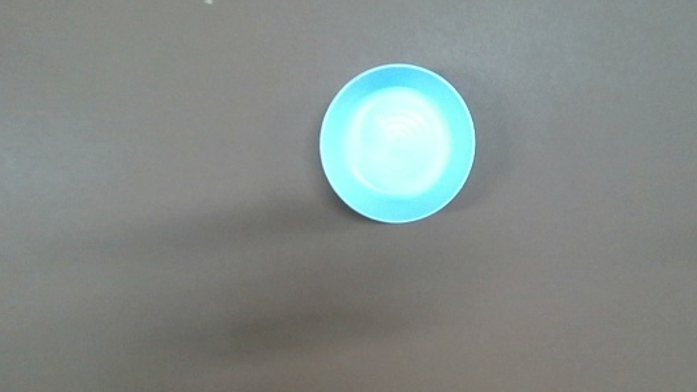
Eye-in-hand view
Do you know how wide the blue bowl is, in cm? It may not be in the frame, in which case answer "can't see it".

About 12.7 cm.

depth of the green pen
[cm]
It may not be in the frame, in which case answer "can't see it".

can't see it

